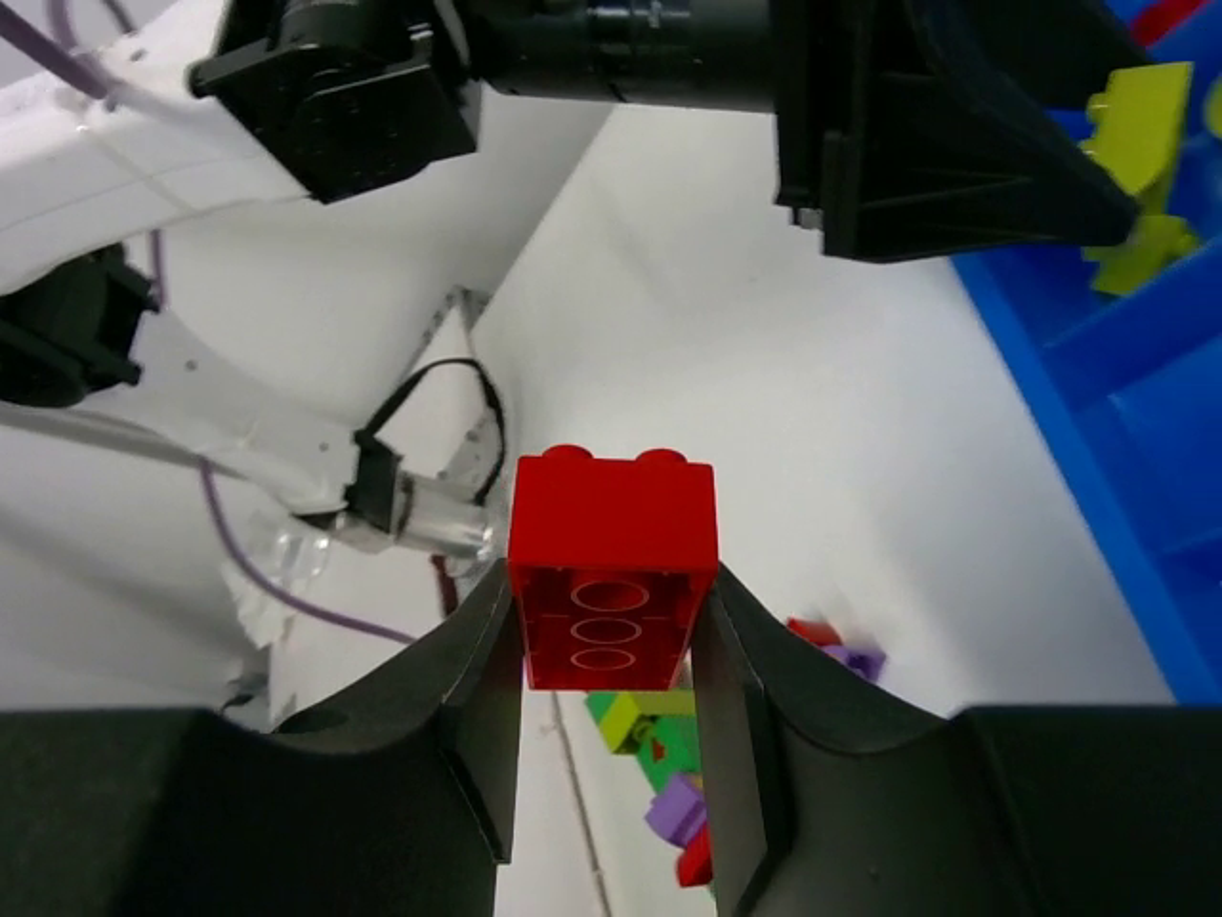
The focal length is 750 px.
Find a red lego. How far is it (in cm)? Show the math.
Position in the image: (613, 535)
Edges: (508, 567), (716, 567)
Span in pixels = 716 − 508 = 208 px
Actual span ≈ 3.1 cm
Depth = focal length × actual span ÷ span in pixels = 750 × 3.1 ÷ 208 = 11.2 cm
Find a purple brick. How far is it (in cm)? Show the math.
Position in the image: (676, 816)
Edges: (659, 795), (699, 827)
Span in pixels = √((699 − 659)² + (827 − 795)²) = 51 px
Actual span ≈ 2.4 cm
Depth = focal length × actual span ÷ span in pixels = 750 × 2.4 ÷ 51 = 35.3 cm
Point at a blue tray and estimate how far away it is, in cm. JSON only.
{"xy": [1117, 377], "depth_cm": 28.8}
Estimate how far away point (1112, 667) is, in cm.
28.1
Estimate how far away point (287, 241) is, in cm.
81.1
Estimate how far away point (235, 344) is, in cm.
89.3
